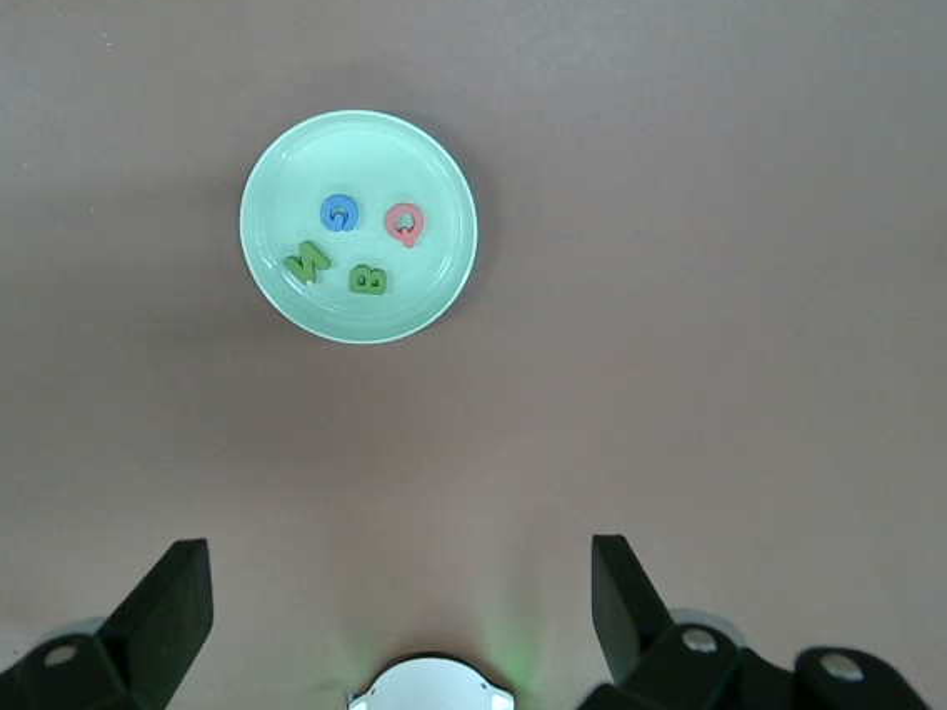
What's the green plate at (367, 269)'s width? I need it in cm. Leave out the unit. 19.7
